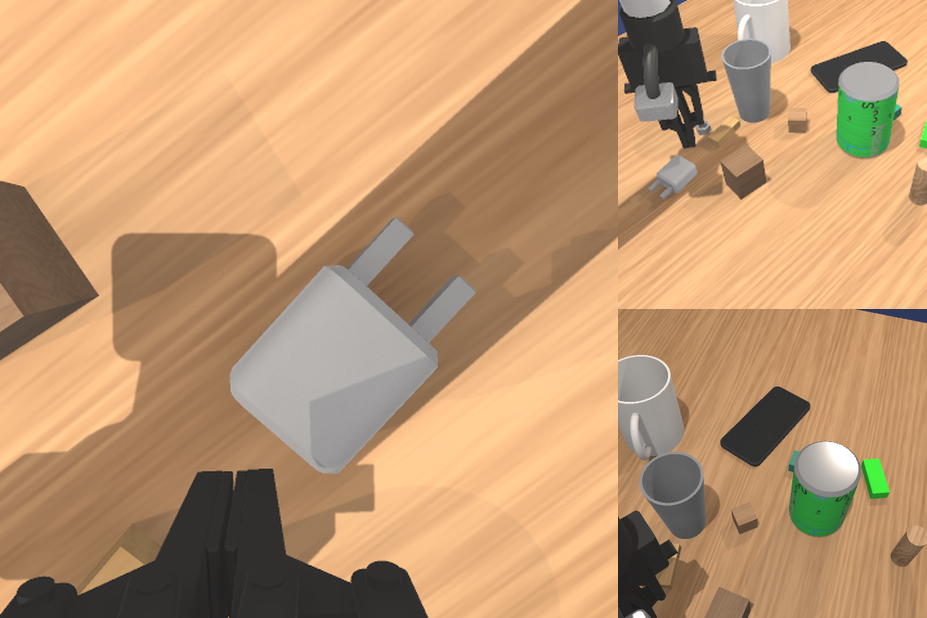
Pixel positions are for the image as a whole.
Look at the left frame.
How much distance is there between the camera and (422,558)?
16.5 cm

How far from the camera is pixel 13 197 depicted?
133 millimetres

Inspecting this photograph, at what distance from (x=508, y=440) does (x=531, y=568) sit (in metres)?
0.04

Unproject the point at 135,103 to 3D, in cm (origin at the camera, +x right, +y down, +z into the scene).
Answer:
(-4.6, -5.5, 14.5)

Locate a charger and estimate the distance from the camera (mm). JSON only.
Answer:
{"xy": [343, 357], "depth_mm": 132}

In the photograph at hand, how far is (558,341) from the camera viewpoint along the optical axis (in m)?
0.16

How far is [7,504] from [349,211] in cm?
12.9

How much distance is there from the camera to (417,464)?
161mm

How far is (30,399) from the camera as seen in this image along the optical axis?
0.15 meters

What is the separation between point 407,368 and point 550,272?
0.06m

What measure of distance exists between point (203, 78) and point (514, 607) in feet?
0.58

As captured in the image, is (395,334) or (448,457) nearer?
(395,334)

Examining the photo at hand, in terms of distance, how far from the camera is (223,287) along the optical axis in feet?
0.50

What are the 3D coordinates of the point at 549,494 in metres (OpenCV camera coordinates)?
(0.070, 0.055, 0.165)

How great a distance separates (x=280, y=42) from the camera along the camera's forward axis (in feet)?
0.48

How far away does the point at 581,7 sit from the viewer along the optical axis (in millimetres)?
150
